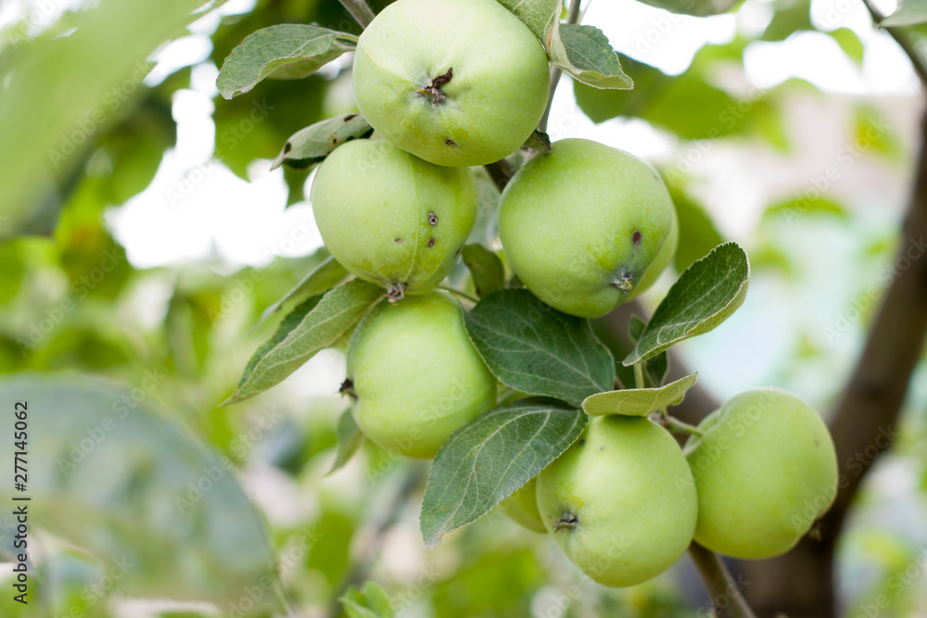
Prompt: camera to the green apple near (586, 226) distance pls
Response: 0.374 m

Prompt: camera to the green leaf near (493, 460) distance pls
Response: 0.363 m

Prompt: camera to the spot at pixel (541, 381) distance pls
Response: 0.392 m

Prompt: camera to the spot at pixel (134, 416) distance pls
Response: 0.309 m

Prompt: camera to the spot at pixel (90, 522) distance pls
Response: 0.306 m

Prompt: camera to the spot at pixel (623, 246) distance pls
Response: 0.377 m

